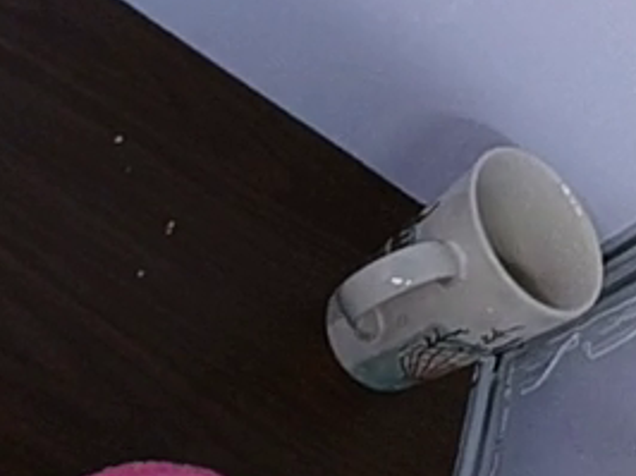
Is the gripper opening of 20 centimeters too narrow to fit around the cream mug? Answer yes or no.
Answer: No
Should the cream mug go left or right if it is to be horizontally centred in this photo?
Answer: left
